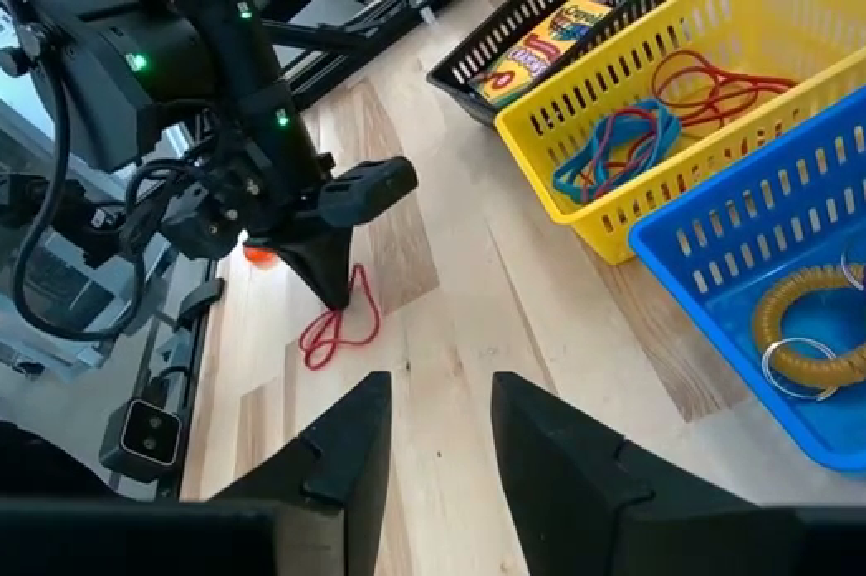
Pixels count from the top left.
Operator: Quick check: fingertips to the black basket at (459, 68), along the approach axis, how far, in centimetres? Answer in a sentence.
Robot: In the pointing direction, the distance still to close between the jaws and the black basket at (459, 68) is 35.3 cm.
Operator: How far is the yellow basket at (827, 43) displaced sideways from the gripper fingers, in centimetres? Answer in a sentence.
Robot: The side-to-side move that centers the gripper on the yellow basket at (827, 43) is 19.0 cm right.
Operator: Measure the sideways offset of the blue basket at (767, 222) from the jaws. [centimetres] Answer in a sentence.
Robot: I need to move sideways to line up with the blue basket at (767, 222), and the move is 14.4 cm right.
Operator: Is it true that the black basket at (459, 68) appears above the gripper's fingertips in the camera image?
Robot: Yes.
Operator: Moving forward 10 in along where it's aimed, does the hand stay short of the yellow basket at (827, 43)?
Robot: no
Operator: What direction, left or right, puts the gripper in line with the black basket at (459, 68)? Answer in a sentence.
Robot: To reach the black basket at (459, 68), the hand has to go right.
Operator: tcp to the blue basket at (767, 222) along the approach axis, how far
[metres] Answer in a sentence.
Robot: The fingertips would come level with the blue basket at (767, 222) after a forward move of 0.123 m.
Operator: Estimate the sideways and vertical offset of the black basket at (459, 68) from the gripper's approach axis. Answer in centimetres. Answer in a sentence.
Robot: The in-plane displacement from the gripper axis to the black basket at (459, 68) amounts to 3.9 cm right and 7.8 cm up.
